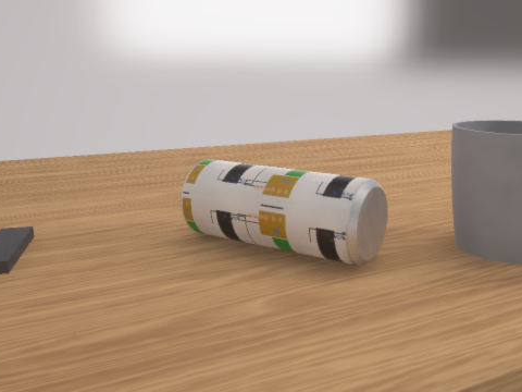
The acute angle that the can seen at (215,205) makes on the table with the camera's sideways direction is 36°.
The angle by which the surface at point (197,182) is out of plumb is 36°.
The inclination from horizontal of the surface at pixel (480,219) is 83°.
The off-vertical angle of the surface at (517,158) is 2°.
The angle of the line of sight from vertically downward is 77°.
